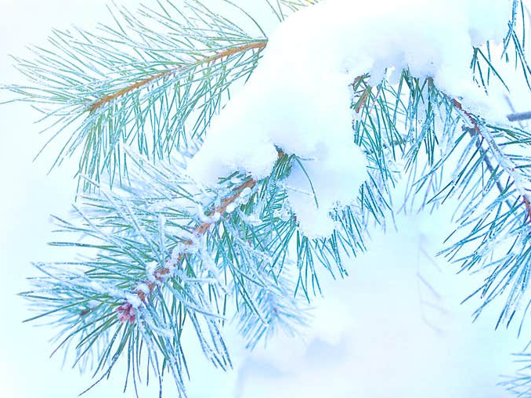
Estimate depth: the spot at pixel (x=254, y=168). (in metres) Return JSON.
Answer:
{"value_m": 0.45}
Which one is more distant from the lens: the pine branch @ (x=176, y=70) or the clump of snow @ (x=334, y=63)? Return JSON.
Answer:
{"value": "pine branch"}
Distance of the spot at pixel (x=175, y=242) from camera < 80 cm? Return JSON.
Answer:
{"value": true}
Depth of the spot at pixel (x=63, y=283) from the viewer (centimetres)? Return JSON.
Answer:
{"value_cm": 41}
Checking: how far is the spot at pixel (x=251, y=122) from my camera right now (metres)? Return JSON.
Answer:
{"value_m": 0.45}
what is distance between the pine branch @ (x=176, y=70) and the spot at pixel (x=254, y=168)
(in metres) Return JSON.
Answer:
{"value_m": 0.16}
